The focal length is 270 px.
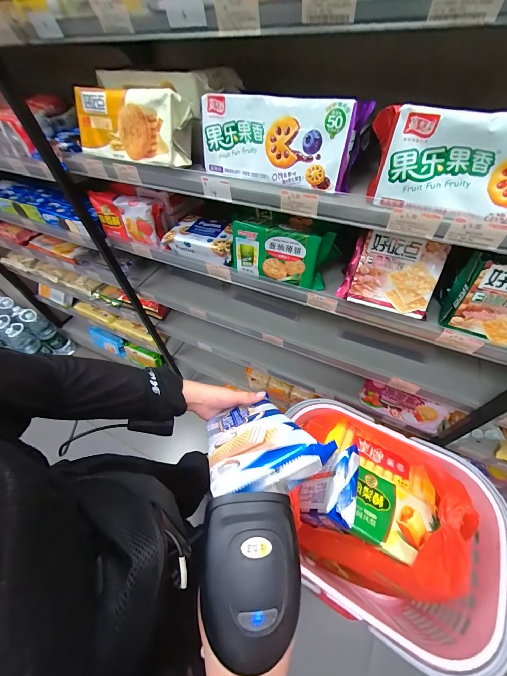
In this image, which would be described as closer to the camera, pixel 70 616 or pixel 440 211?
pixel 70 616

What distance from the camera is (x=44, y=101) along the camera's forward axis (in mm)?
566

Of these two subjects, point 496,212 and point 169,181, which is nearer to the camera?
point 496,212

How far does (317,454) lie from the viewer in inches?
9.69

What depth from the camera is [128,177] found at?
1.537ft

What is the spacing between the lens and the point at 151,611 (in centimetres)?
26.3

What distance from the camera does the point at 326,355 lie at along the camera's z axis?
0.639m

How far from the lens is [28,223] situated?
0.760m

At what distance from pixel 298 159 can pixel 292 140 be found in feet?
0.078

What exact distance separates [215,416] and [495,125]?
490mm

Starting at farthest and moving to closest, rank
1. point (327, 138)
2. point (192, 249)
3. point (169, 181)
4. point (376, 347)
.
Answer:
point (376, 347) → point (192, 249) → point (169, 181) → point (327, 138)

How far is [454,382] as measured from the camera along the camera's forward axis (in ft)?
1.829

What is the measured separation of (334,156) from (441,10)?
140 mm

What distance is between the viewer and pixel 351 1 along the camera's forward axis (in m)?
0.256

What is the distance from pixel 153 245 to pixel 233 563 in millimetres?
588

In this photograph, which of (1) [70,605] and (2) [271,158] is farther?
(2) [271,158]

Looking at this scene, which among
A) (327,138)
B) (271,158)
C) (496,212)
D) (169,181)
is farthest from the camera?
(169,181)

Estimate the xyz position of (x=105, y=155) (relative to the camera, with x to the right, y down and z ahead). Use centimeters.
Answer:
(-26.0, -32.1, 46.9)

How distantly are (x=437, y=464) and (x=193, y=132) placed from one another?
72.3cm

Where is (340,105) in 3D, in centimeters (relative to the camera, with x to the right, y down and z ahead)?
(10.2, -27.4, 31.2)

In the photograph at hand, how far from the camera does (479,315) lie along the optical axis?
387mm

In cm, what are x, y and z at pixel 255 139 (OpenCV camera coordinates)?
(0.2, -28.2, 37.7)

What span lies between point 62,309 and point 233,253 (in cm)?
111.7
